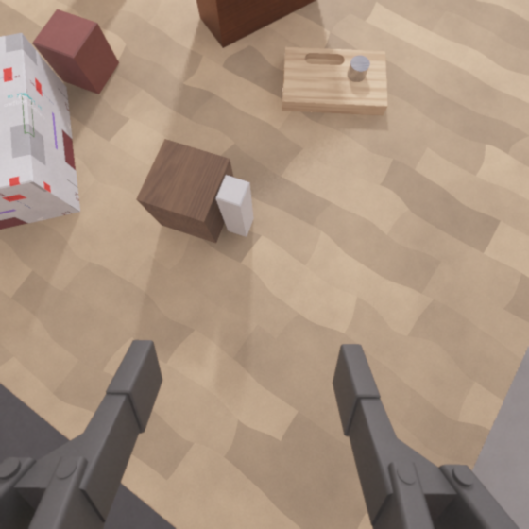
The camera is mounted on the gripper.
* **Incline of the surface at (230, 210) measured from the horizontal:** 90 degrees
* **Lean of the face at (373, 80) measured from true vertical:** 90 degrees
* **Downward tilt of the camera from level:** 77 degrees
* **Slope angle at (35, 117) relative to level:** 90 degrees
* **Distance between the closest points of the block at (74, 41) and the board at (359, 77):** 16.2 cm
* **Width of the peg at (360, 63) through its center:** 1.7 cm
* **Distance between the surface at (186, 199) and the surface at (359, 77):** 19.7 cm
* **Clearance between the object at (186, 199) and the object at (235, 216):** 0.6 cm
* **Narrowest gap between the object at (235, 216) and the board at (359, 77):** 11.1 cm
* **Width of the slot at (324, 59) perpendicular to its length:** 1.3 cm
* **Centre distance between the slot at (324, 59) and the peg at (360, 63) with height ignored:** 3.4 cm
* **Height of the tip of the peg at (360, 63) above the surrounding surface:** 1.2 cm
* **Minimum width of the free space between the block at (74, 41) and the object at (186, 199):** 12.0 cm
